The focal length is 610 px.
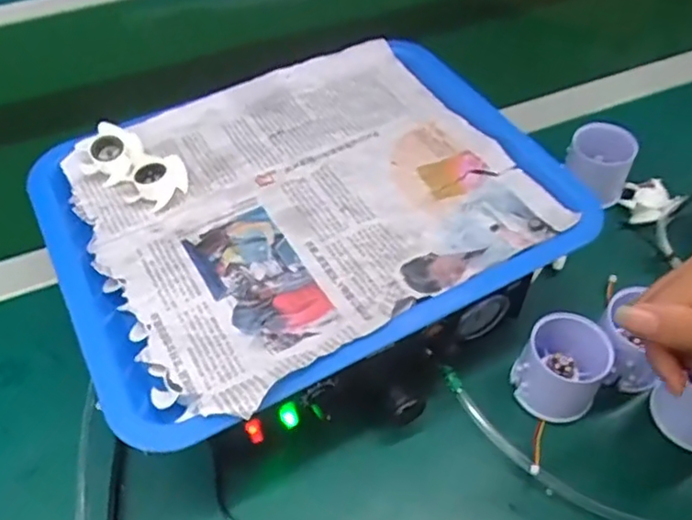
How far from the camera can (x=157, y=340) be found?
35.5 centimetres

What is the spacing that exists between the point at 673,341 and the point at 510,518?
0.514 ft

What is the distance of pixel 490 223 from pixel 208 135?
0.724 feet

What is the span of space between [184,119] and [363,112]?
14.0cm

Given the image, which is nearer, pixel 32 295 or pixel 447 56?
pixel 32 295

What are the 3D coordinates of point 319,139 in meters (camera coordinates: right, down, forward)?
(-0.020, -0.091, 0.463)

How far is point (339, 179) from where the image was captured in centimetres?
43.3

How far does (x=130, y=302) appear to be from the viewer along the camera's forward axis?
37.5 cm

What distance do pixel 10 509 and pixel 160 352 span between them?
0.495 ft

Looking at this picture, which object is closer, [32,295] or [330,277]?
[330,277]

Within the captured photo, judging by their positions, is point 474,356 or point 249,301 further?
point 474,356

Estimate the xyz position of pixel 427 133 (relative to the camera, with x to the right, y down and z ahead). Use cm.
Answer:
(6.2, -9.7, 47.1)

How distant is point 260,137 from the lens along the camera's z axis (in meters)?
0.466

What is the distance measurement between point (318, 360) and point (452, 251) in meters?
0.124

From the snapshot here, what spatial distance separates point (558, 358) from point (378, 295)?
5.32 inches

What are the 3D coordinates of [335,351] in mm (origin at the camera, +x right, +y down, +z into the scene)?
(-6, 50, 334)

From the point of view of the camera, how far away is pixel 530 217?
414 mm

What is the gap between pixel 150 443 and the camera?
30.9 cm

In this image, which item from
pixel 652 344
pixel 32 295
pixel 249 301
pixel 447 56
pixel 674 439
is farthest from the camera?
pixel 447 56

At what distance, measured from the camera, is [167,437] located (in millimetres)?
310

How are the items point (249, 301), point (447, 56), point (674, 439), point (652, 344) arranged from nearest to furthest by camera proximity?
1. point (652, 344)
2. point (249, 301)
3. point (674, 439)
4. point (447, 56)

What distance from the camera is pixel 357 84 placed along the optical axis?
0.501 metres

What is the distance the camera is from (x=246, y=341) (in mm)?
355
